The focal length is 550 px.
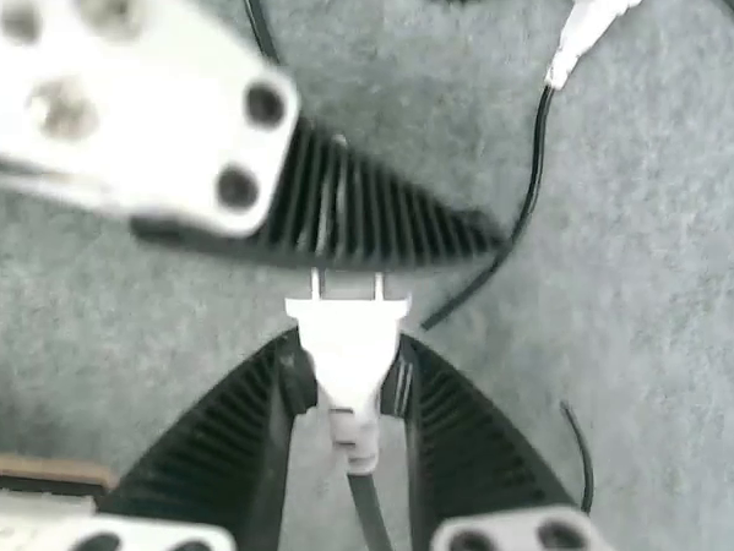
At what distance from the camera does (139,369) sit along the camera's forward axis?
0.758 ft

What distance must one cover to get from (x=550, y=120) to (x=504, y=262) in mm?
66

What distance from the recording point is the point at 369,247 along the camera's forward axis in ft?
0.284

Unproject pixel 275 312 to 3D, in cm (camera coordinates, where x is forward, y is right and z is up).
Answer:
(23.6, -3.9, -1.6)

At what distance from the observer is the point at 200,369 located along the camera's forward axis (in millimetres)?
236

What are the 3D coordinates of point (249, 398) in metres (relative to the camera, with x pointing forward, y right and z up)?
(0.100, -0.021, -0.022)

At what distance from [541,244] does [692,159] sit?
85 millimetres

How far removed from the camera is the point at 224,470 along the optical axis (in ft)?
0.274

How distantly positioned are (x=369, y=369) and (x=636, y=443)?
0.235 metres

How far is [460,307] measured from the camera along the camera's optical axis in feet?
0.826

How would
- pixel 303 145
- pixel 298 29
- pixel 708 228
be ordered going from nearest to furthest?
pixel 303 145, pixel 298 29, pixel 708 228

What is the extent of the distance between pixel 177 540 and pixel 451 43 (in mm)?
212

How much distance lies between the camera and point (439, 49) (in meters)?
0.226

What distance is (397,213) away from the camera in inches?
3.58

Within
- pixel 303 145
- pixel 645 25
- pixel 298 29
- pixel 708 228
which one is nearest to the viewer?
pixel 303 145

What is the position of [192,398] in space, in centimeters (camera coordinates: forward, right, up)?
(23.8, -7.4, -5.2)

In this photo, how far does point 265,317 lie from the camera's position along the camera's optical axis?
236 mm

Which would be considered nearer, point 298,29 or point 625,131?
point 298,29

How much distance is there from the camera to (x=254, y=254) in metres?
0.075

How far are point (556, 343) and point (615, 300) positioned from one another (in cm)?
3.6

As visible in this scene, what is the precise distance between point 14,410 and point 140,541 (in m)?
0.199

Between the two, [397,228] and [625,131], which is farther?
[625,131]
